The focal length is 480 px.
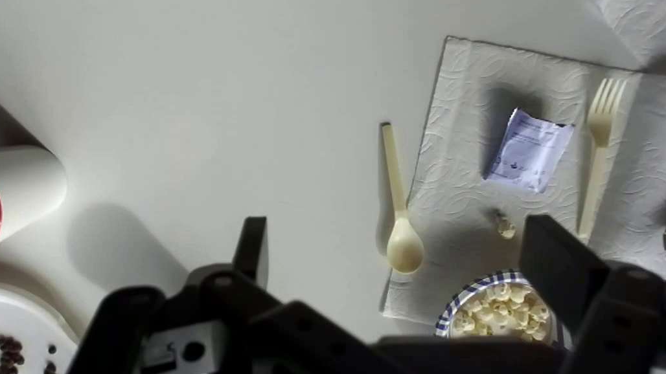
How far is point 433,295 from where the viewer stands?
48.8 centimetres

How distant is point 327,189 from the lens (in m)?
0.465

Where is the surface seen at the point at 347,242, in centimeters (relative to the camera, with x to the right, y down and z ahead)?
(1.4, 5.5, 47.7)

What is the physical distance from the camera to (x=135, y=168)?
46.1 centimetres

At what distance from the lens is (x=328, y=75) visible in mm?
441

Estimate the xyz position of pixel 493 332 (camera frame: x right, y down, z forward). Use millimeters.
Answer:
(159, 145, 486)

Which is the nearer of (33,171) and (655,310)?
(655,310)

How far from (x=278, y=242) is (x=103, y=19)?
27.0 centimetres

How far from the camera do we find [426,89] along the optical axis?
443mm

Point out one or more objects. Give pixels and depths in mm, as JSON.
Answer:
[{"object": "paper towel", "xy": [467, 104], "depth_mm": 445}, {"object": "fork", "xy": [597, 162], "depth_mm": 454}, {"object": "pale yellow spoon", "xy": [405, 246], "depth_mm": 470}]

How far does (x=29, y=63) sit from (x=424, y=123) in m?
0.380

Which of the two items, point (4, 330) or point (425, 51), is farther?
point (4, 330)

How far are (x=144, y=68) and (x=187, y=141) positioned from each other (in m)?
0.079

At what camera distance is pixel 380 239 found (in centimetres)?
47.6

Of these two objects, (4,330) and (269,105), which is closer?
(269,105)

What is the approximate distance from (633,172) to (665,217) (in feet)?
0.182

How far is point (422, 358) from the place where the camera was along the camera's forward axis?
3.66 inches

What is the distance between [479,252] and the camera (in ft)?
1.566
